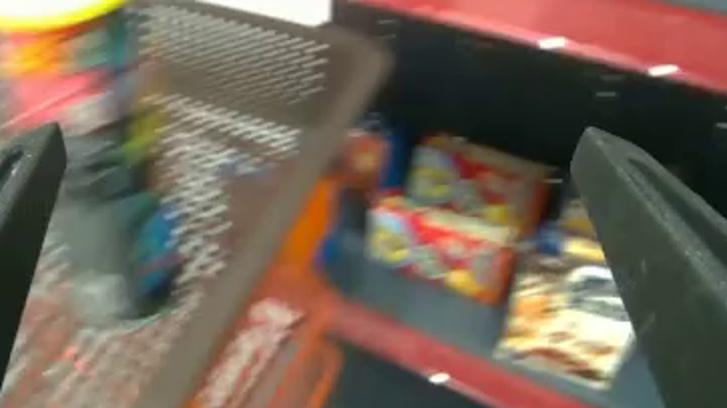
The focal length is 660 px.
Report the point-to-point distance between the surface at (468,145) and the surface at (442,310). 178 mm
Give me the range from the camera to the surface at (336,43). That's 462 mm.
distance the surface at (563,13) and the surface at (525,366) They're about 379 mm apart.
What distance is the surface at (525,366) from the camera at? Approximately 692 mm.
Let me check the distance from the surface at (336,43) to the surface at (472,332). It's about 375 mm.
